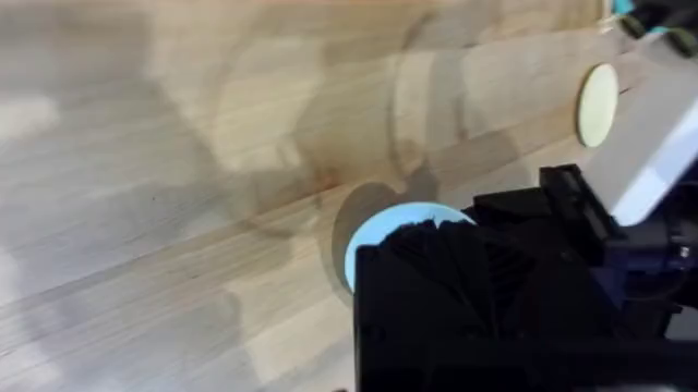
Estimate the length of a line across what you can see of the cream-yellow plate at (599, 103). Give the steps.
True size ≈ 11.7 cm
Edge pixels: (591, 147), (601, 63)
Size in pixels = sqrt((601 - 591)^2 + (147 - 63)^2) = 85 px
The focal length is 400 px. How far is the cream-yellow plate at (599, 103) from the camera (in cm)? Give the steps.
Distance = focal length * true size / size in pixels = 400 * 11.7 / 85 = 55.1 cm
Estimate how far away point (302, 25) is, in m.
0.27
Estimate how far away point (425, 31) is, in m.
0.34
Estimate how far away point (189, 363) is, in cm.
27.4
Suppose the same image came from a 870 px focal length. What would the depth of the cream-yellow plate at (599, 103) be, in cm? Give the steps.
Distance = focal length * true size / size in pixels = 870 * 11.7 / 85 = 119.8 cm
